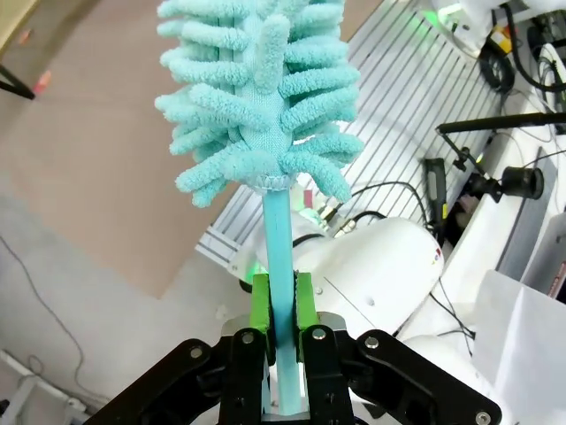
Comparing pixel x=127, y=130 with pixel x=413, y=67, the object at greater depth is pixel x=413, y=67.
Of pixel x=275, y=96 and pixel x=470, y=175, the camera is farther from pixel x=470, y=175.
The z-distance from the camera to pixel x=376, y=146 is 28 inches.
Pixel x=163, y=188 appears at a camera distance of 19 inches.
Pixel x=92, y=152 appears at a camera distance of 18 inches.
